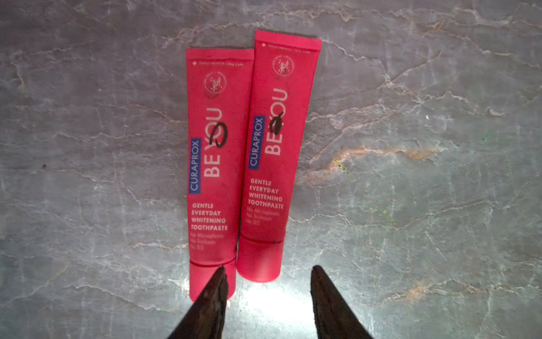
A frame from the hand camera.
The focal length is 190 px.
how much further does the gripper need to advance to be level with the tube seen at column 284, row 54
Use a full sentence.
The gripper's remaining advance to be level with the tube seen at column 284, row 54 is 0.085 m.
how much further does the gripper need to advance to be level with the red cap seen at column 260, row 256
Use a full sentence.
The gripper's remaining advance to be level with the red cap seen at column 260, row 256 is 0.016 m.
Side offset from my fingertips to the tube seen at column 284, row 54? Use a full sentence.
The lateral move that lines the hand up with the tube seen at column 284, row 54 is 0.011 m right.
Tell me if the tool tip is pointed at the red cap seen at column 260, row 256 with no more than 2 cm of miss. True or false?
true
